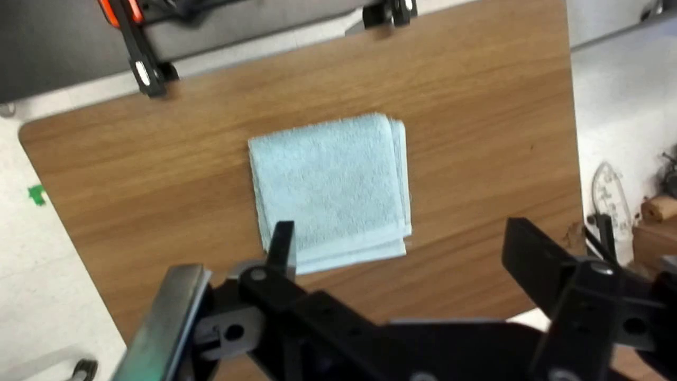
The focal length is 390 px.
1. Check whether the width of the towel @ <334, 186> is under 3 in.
nope
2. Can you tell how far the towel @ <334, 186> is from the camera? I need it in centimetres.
around 46.1 cm
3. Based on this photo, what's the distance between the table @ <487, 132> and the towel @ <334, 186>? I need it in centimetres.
around 20.6 cm
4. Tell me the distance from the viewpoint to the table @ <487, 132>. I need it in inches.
around 19.2 in
